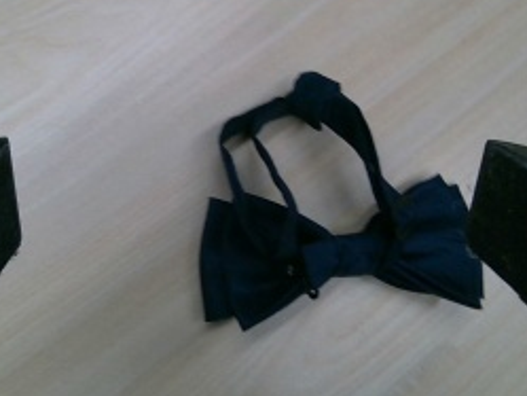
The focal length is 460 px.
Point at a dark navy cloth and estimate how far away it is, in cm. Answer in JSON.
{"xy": [271, 255], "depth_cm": 17.5}
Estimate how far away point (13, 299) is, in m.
0.177
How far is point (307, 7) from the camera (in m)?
0.222
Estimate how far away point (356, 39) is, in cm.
21.9
